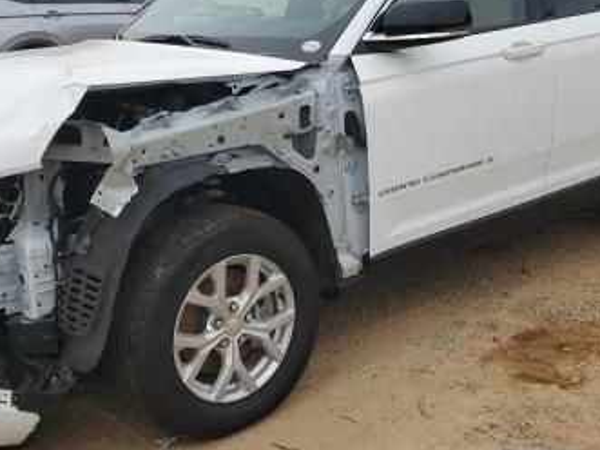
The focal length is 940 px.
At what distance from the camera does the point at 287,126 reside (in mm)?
3568

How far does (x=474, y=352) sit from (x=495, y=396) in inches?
16.2

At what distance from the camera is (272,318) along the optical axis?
3573 mm

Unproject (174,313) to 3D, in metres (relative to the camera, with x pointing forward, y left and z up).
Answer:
(3.23, 0.43, -0.30)

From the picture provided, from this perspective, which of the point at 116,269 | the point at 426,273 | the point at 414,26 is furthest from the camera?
the point at 426,273

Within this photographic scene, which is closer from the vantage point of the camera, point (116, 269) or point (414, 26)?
point (116, 269)

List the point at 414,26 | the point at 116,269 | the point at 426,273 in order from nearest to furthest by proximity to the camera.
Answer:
the point at 116,269
the point at 414,26
the point at 426,273

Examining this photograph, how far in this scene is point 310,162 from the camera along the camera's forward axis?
3.65m

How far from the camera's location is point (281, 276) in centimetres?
354

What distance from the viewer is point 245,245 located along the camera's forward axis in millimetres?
3394

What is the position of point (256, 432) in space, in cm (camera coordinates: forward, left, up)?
(361, 17, -79)

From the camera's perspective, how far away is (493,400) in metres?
3.82

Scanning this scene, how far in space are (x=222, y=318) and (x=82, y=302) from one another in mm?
542

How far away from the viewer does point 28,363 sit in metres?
3.18

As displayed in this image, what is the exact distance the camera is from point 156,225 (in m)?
3.35

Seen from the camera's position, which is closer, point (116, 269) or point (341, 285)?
point (116, 269)

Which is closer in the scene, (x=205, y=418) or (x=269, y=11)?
(x=205, y=418)

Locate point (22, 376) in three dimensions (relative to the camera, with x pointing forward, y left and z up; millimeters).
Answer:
(3152, 932, -508)

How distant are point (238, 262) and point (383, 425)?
88 cm

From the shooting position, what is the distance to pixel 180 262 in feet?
10.6

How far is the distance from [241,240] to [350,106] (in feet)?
2.47

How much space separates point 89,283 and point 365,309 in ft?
6.43

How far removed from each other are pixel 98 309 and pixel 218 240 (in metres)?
0.49
